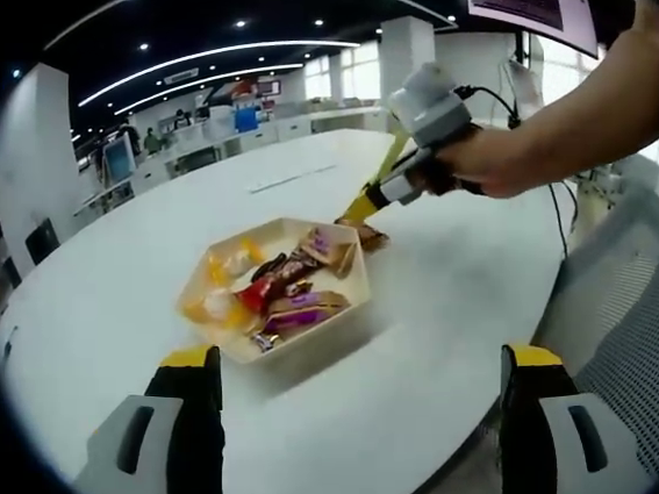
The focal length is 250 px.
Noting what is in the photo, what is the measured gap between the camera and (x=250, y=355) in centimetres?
18.8

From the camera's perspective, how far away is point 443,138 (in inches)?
8.04

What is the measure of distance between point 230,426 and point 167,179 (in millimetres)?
2389

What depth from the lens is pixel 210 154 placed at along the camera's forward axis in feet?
9.297

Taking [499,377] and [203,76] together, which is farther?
[203,76]

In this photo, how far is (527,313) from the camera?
0.612ft

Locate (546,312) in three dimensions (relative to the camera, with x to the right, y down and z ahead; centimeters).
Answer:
(23.0, 7.2, 17.8)

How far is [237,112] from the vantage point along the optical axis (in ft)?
6.978

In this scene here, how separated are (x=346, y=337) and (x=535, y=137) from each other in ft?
0.807

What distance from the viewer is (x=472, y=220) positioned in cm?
34.8

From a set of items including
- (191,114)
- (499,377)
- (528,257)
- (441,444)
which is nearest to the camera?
(441,444)

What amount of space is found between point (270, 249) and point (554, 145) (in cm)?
34.7

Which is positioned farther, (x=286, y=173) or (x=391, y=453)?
(x=286, y=173)

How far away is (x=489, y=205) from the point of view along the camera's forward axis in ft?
1.263

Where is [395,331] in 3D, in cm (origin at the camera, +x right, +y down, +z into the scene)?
(5.8, 7.7, 20.6)

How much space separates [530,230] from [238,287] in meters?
0.441

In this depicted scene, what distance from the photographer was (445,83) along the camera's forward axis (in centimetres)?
17.0
